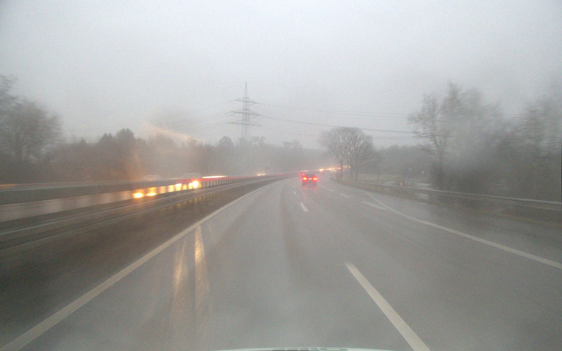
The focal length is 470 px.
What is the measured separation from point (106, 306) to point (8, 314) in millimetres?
985

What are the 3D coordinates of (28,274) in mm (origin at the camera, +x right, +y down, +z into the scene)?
(-3700, 1395, 6813)

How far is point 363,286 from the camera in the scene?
6.58 m

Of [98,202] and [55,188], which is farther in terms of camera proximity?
[98,202]

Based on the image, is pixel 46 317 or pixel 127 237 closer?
pixel 46 317

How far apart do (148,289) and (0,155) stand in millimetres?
35944

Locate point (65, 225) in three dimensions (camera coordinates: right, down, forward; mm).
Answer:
(-3550, 805, 7614)

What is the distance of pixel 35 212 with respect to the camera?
7445 mm

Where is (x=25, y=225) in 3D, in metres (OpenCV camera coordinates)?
(-4.14, 0.81, 7.52)

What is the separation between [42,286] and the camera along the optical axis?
612 centimetres

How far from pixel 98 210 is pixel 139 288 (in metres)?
4.55

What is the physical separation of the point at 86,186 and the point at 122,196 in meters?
2.59

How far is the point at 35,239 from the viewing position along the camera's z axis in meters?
6.76

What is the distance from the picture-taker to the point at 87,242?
10502mm

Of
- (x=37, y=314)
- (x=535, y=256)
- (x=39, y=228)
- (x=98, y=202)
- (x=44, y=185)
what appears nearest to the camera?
(x=37, y=314)

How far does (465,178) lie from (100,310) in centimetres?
2982

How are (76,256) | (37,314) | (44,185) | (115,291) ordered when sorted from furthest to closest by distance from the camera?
1. (76,256)
2. (44,185)
3. (115,291)
4. (37,314)

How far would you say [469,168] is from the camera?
105 ft

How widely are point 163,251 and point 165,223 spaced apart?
4.34 meters

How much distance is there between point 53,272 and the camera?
688 cm

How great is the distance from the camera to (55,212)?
359 inches

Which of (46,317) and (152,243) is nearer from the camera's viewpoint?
(46,317)

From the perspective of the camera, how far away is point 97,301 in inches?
231
